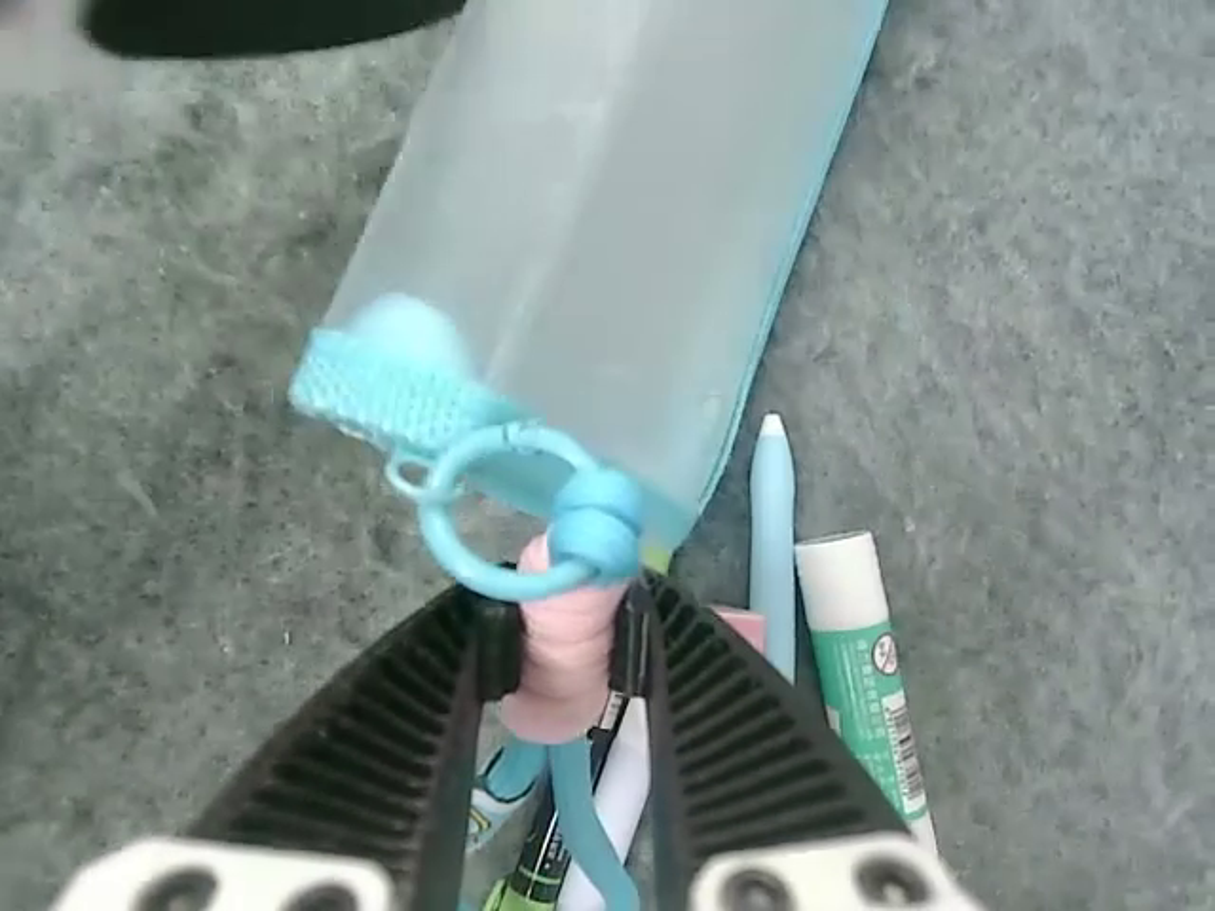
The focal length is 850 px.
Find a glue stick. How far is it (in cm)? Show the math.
Pixel: (859, 665)
Edges: (827, 704), (905, 688)
Size in the image = √((905 − 827)² + (704 − 688)²) = 80 px
Physical size ≈ 1.9 cm
Depth = focal length × physical size ÷ size in the image = 850 × 1.9 ÷ 80 = 20.2 cm
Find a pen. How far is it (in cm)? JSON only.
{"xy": [769, 551], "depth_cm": 21.5}
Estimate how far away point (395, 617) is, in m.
0.20
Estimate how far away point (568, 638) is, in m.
0.12
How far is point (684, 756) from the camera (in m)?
0.10
